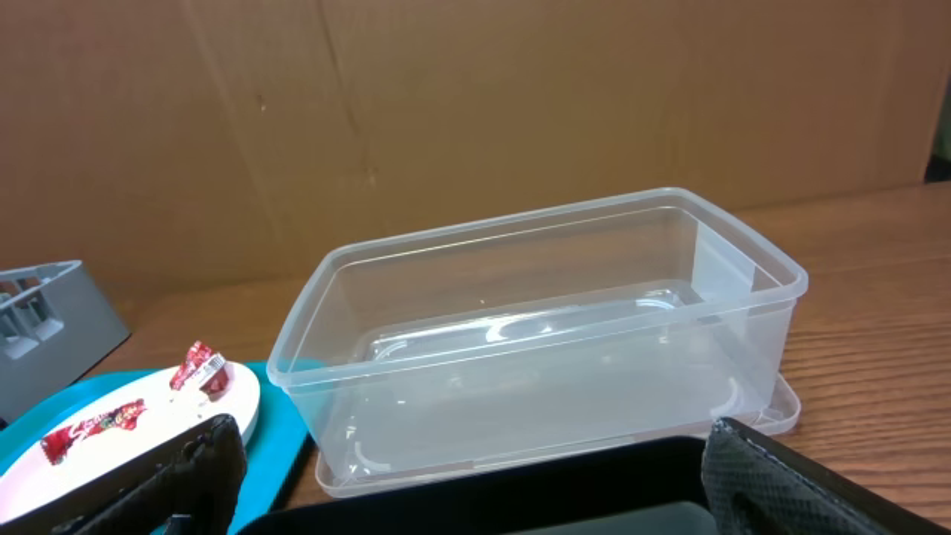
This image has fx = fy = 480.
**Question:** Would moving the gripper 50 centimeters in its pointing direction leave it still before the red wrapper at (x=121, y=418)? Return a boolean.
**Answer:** false

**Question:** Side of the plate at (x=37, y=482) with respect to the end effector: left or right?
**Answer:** left

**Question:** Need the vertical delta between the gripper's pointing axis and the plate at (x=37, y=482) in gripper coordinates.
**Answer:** down by 22.9 centimeters

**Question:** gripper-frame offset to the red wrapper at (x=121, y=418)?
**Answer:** left by 28.9 centimeters, then down by 20.6 centimeters, then forward by 23.1 centimeters

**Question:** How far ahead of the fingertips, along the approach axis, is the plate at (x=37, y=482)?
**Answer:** about 18.8 centimeters

